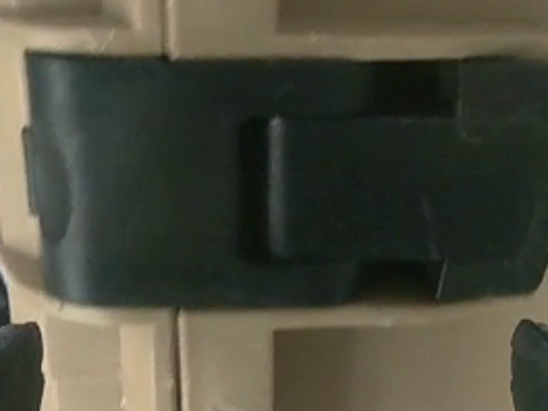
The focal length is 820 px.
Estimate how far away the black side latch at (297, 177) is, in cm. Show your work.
True size ≈ 4.5 cm
Edge pixels: (296, 303), (298, 60)
Size in pixels = √((298 - 296)² + (303 - 60)²) = 243 px
Distance = focal length · true size / size in pixels = 820 · 4.5 / 243 = 15.2 cm
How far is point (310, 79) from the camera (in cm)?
14.5
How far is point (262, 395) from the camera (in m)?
0.166
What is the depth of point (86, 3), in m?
0.162
